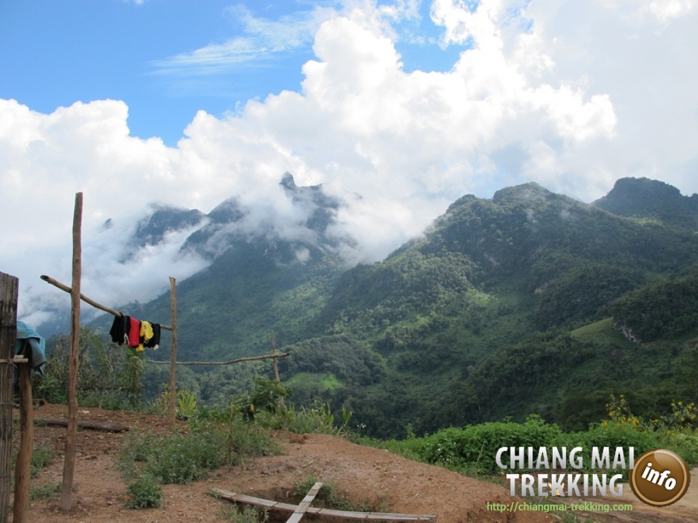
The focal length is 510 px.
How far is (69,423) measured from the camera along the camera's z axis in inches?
172

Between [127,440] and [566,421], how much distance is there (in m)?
20.8

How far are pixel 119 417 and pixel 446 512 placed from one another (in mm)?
5927

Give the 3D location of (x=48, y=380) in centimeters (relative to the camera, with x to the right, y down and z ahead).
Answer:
(-562, 222, 955)

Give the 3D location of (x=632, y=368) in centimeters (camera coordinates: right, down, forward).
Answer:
(1866, 703, 3366)

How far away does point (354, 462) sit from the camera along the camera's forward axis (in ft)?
20.7

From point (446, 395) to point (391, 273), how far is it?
1484 inches

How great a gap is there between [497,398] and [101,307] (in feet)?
122

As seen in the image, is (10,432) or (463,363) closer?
(10,432)

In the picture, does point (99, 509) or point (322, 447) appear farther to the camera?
point (322, 447)

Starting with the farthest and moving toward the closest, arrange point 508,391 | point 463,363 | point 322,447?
point 463,363
point 508,391
point 322,447

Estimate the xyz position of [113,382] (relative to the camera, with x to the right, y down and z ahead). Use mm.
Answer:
(-4718, 2424, 10234)

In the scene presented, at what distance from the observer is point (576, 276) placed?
5712 centimetres

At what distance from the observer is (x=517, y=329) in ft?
184

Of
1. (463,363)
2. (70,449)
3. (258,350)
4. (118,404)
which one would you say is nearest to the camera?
(70,449)

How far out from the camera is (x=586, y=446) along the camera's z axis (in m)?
7.26

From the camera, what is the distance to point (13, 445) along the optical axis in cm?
615

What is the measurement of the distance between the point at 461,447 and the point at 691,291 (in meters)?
38.9

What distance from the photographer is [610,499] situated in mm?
5676

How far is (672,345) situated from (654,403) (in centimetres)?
1937

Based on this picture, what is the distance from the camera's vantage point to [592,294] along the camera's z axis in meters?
53.3

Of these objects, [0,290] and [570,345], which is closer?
[0,290]

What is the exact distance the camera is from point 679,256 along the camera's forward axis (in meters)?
63.3
